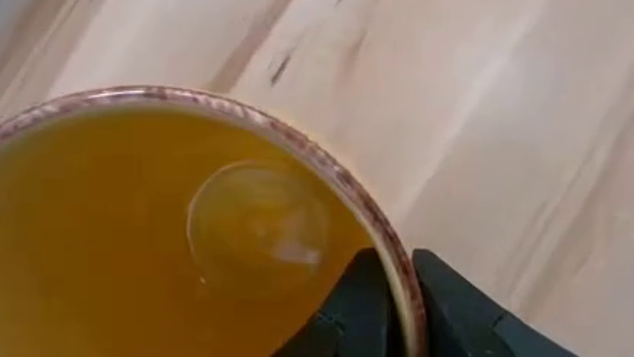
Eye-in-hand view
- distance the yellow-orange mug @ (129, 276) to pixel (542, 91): 172 millimetres
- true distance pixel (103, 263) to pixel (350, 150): 107 millimetres
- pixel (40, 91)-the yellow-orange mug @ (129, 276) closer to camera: the yellow-orange mug @ (129, 276)
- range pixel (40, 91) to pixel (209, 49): 69 millimetres
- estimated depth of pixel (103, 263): 127 millimetres
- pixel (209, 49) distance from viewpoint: 203 millimetres
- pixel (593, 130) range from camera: 201 millimetres
